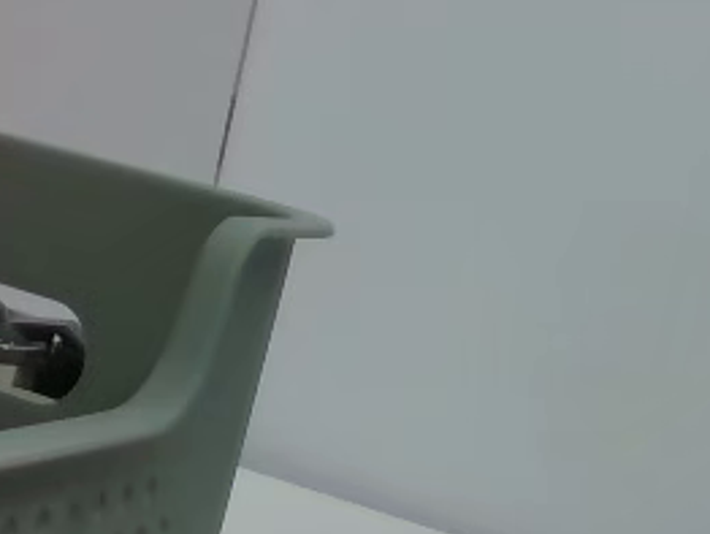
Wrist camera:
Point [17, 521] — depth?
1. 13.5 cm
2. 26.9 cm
2.
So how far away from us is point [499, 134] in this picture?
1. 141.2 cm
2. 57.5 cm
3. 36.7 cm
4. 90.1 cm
4.
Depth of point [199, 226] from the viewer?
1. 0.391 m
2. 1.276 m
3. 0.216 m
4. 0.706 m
1.
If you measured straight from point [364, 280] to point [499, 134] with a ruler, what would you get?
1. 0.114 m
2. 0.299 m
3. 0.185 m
1.
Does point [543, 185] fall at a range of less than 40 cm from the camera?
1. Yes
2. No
2.
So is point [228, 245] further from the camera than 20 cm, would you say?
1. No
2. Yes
2.
